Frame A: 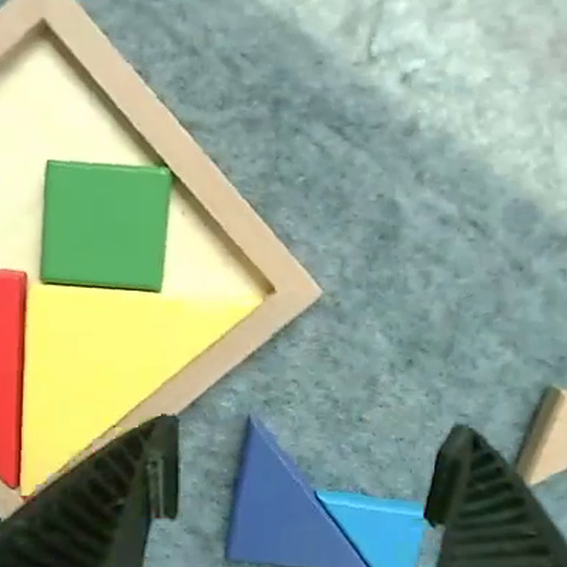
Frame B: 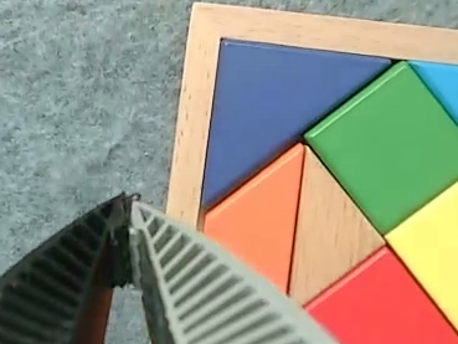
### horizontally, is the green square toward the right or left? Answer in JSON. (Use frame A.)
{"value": "left"}

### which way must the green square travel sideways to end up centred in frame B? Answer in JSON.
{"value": "left"}

